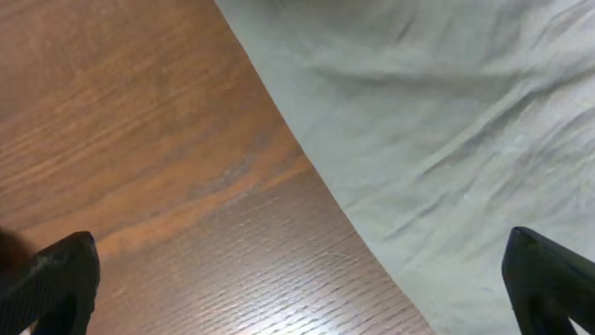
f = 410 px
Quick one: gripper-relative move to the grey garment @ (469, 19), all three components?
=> 104mm right, 19mm up, 181mm forward
